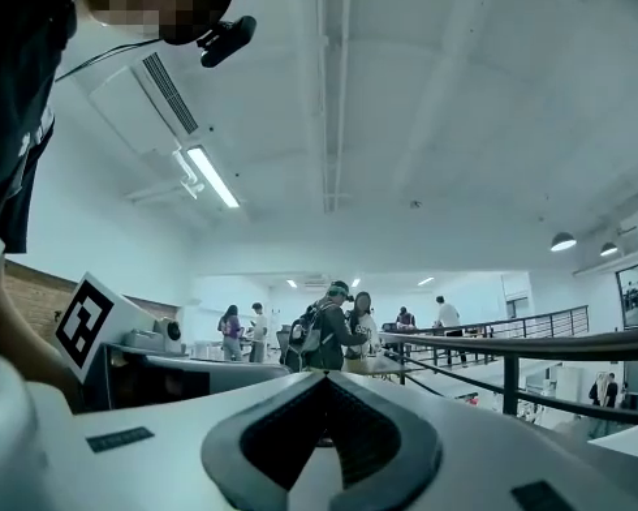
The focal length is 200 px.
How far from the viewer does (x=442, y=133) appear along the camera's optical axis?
239.1 centimetres

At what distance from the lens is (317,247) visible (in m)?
3.965

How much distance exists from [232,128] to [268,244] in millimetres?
2268

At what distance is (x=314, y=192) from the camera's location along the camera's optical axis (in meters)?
3.576

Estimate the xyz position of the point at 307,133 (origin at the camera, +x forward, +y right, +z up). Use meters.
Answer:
(2.419, -0.152, 1.594)

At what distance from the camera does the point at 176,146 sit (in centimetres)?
177.1

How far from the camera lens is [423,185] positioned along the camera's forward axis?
11.341 feet

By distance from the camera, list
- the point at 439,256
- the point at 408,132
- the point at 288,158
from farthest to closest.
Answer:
the point at 439,256 → the point at 288,158 → the point at 408,132

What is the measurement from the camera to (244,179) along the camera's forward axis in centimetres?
330.3

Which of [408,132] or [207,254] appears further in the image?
[207,254]

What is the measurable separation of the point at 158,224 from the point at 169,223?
29.2 cm

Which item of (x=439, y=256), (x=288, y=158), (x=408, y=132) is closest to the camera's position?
(x=408, y=132)

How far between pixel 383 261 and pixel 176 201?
412.5cm

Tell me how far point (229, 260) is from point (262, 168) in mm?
2033

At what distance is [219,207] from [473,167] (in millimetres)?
4856

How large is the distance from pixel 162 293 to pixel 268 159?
311.0cm

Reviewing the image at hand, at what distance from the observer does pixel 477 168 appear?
2831mm

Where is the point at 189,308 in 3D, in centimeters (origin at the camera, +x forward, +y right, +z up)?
(376.5, -281.7, -107.7)

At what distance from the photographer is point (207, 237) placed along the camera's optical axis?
424.6 centimetres

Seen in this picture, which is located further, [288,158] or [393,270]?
[393,270]

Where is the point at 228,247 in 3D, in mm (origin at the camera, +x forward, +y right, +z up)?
(4154, -1976, 212)

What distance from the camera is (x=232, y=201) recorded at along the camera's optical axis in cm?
289.1

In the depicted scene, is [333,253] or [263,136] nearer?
[263,136]
